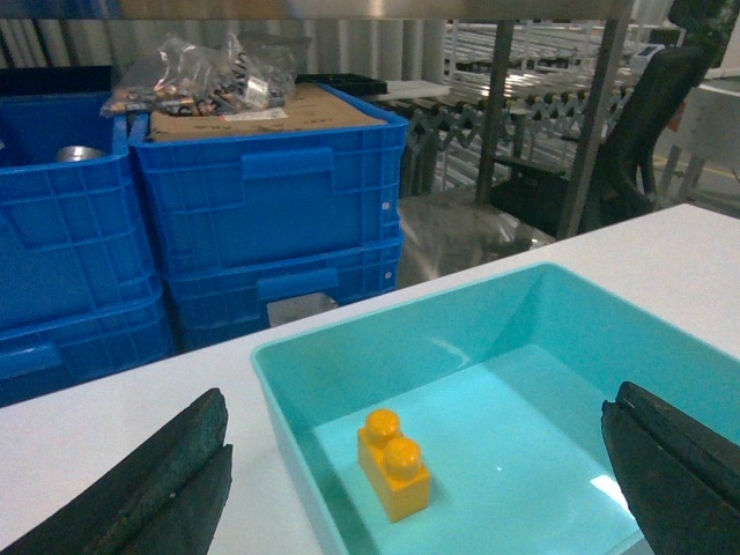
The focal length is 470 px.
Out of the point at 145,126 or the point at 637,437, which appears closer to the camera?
the point at 637,437

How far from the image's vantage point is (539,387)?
0.460 meters

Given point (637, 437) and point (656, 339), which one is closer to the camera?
point (637, 437)

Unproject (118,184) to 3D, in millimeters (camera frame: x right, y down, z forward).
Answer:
(-254, -103, 449)

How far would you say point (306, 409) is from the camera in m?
0.396

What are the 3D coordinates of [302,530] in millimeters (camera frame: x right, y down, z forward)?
(-56, 170, 330)

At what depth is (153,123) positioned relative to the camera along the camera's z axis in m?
0.590

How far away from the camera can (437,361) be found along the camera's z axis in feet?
1.497

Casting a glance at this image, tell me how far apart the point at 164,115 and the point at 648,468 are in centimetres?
70.2

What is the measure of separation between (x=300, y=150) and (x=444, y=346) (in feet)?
0.906

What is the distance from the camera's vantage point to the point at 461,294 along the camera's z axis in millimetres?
436

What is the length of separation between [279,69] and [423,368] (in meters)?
0.584

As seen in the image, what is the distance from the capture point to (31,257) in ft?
1.450

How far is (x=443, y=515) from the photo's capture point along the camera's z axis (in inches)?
13.38

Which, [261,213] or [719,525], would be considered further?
[261,213]

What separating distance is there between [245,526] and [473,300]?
269 mm

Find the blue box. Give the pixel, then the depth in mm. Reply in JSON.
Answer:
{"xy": [283, 387], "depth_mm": 375}

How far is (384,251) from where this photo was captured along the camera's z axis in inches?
25.60
